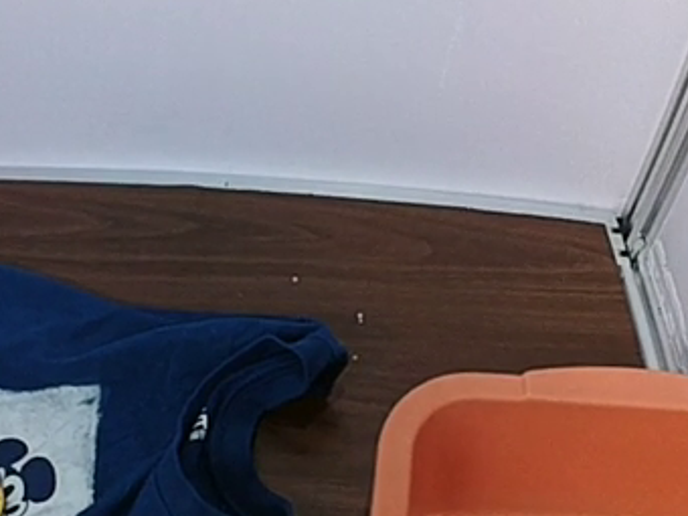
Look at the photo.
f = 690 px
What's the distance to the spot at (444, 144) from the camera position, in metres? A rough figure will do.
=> 0.58
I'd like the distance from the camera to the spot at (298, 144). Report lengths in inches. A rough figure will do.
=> 23
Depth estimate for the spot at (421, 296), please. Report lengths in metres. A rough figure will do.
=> 0.51
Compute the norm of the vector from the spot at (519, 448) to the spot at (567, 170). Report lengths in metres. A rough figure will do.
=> 0.32
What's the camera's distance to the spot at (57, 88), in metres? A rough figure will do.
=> 0.55
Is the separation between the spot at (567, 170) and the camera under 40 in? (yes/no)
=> yes
